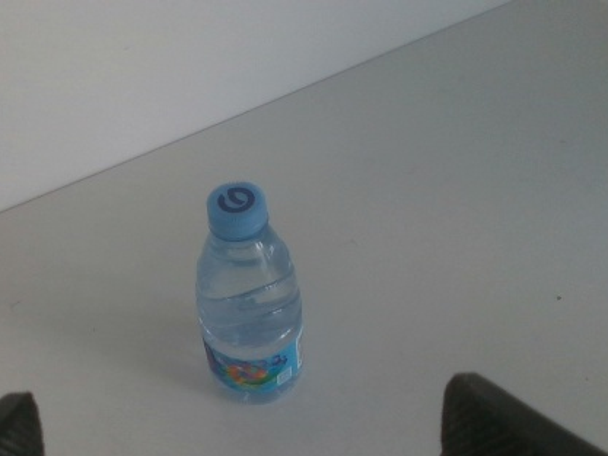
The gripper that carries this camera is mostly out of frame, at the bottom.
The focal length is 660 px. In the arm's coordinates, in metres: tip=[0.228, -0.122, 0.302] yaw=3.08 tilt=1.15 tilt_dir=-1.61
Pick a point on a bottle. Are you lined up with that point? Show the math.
Bottle: pixel (248, 300)
Where the gripper would land if it went straight down: below the image
Offset right in the image ~ -0.002 m
Offset up in the image ~ 0.184 m
Image right, in the arm's axes = (cos(yaw), sin(yaw)) = (cos(3.08), sin(3.08)) = (-0.998, 0.062)
Image up, in the arm's axes = (-sin(yaw), cos(yaw)) = (-0.062, -0.998)
Move = offset right * image right + offset up * image up = -0.002 * (-0.998, 0.062) + 0.184 * (-0.062, -0.998) = (-0.009, -0.184) m
New position = tip + move = (0.228, -0.122) + (-0.009, -0.184) = (0.219, -0.306) m
Length of the move = sqrt((-0.009)**2 + (-0.184)**2) = 0.184 m
Lined up (within 0.02 m)? 0.184 >= 0.02, so no
